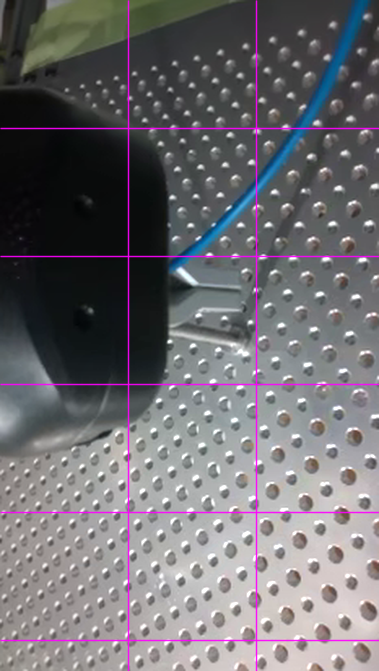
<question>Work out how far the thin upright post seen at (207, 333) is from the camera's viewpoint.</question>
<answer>273 mm</answer>
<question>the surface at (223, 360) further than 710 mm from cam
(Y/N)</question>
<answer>N</answer>
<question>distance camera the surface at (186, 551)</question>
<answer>310 mm</answer>
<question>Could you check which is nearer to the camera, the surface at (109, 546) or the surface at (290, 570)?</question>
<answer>the surface at (290, 570)</answer>
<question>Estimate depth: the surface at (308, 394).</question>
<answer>272 mm</answer>
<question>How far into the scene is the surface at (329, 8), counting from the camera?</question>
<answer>290 mm</answer>
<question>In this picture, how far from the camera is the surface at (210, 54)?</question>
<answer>340 mm</answer>
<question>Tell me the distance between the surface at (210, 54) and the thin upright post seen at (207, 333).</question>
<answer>204 mm</answer>
